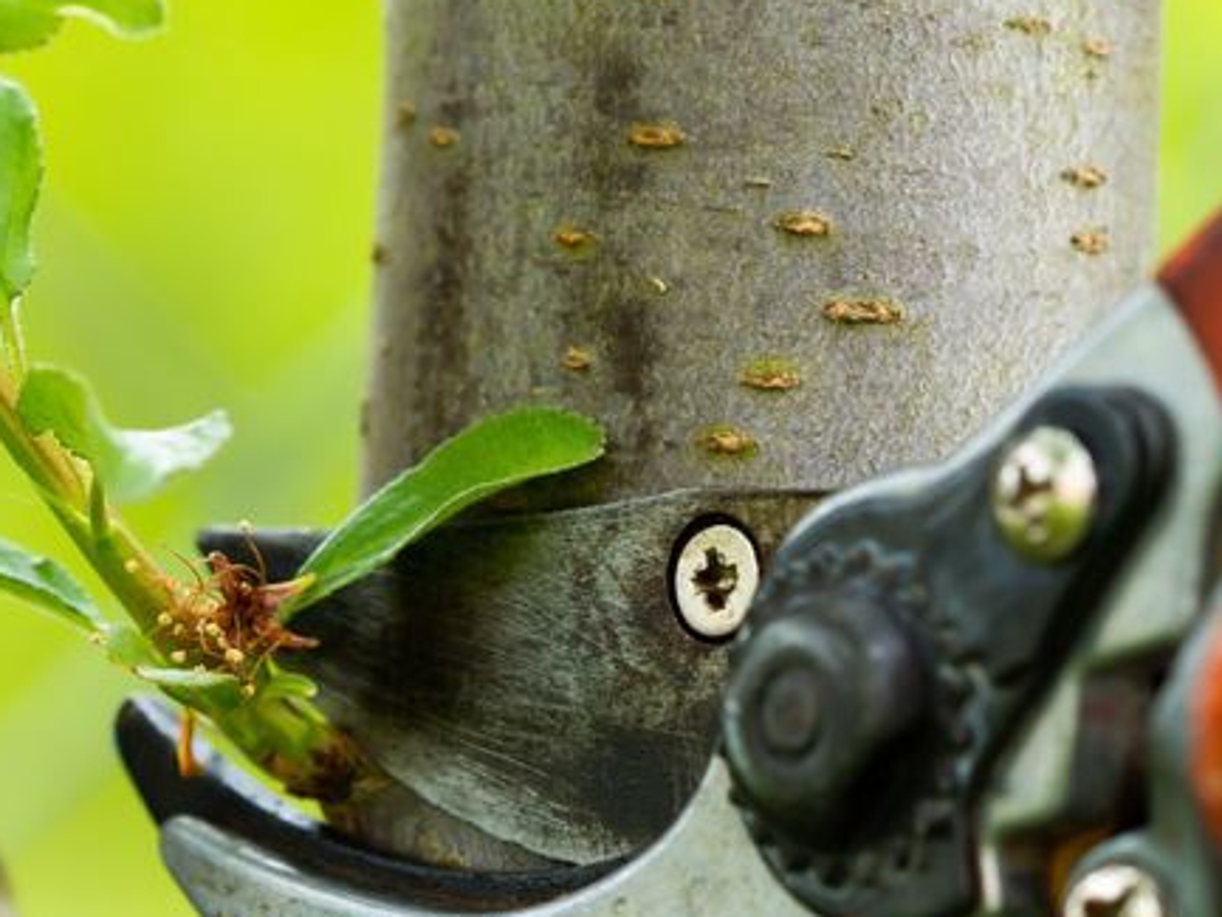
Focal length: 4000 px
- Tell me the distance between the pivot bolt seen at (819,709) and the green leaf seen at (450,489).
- 0.048 metres
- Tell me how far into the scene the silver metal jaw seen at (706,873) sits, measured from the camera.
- 0.322 metres
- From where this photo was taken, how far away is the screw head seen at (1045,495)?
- 0.297 metres
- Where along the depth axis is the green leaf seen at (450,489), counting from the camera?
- 0.338 metres
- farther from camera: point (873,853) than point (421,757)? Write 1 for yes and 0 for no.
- 0
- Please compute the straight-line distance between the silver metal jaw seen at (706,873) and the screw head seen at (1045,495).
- 0.045 metres
